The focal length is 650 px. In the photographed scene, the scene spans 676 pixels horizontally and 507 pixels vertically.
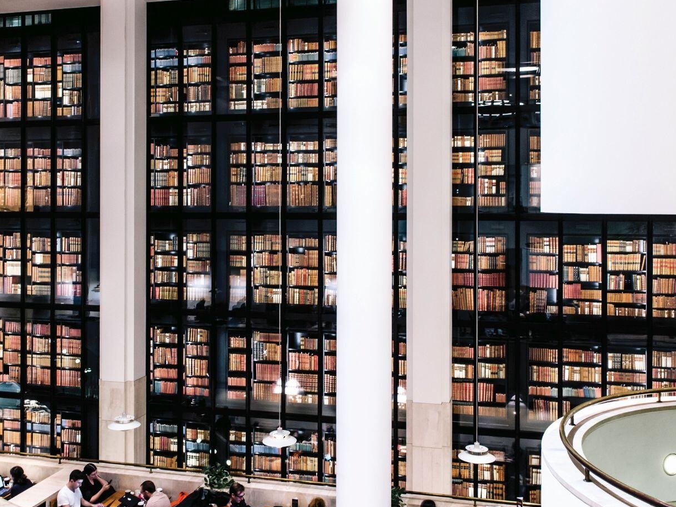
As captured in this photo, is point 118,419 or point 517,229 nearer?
point 118,419

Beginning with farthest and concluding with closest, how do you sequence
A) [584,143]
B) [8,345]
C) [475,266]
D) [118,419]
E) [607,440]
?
[8,345], [475,266], [118,419], [607,440], [584,143]

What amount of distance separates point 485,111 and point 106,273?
4.88 meters

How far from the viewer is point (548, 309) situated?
7.44m

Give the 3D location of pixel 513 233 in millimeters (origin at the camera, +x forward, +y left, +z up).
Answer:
(7453, -1959, 231)

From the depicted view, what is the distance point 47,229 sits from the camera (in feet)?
28.2

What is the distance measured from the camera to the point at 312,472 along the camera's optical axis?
790 centimetres

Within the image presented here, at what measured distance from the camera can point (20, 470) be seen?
6.33 meters

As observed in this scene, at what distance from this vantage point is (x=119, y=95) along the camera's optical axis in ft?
25.8

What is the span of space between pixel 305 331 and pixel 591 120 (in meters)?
6.85

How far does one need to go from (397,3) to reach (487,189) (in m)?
2.40

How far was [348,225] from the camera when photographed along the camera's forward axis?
4.09 metres

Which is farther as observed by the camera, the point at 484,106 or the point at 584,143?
the point at 484,106

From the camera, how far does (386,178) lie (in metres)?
4.06

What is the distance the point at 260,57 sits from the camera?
313 inches

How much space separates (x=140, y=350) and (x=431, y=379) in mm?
3607

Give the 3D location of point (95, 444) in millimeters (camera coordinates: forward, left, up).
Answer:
(8343, 3151, -2478)

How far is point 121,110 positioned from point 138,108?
212 mm

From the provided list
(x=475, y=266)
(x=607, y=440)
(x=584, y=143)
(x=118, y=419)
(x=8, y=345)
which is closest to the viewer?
(x=584, y=143)

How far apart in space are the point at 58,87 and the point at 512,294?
6.33m

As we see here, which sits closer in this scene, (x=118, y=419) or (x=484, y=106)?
(x=118, y=419)

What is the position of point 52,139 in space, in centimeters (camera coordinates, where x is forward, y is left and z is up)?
(841, 376, 151)

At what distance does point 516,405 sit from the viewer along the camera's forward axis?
7415 millimetres
